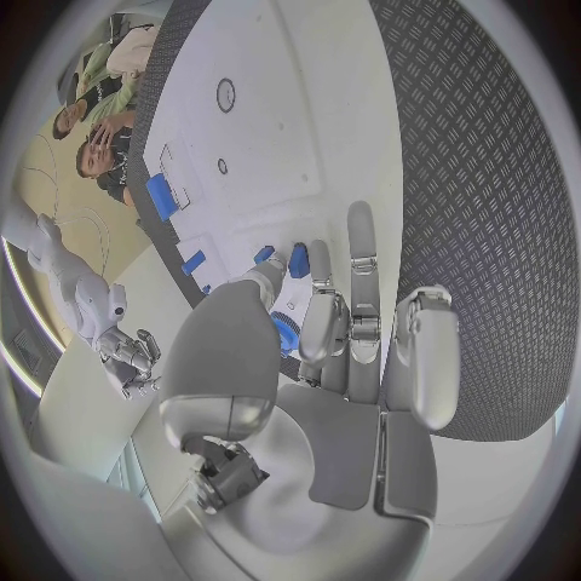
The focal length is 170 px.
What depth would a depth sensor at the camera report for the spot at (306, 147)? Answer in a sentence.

The camera sees the spot at (306, 147) at a depth of 8.7 centimetres.

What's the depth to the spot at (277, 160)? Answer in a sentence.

In this image, the depth of the spot at (277, 160) is roughly 10.1 centimetres.

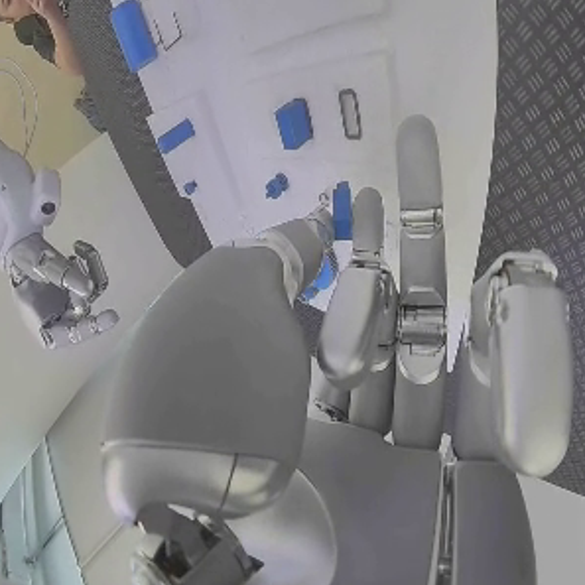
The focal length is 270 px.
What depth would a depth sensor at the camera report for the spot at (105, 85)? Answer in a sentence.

The camera sees the spot at (105, 85) at a depth of 39.4 centimetres.

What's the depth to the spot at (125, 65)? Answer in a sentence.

In this image, the depth of the spot at (125, 65) is roughly 30.1 centimetres.

